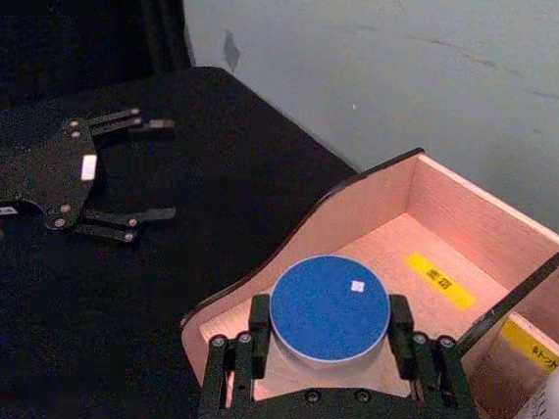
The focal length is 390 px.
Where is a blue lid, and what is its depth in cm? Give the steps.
Position in the image: (328, 306)
Opposite edges: (270, 308), (389, 308)
Apparent span = 389 - 270 = 119 px
Actual span ≈ 4.6 cm
Distance = focal length · actual span / apparent span = 390 · 4.6 / 119 = 15.1 cm
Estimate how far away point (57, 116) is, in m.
0.597
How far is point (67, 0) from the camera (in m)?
0.687
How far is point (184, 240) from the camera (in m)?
0.391
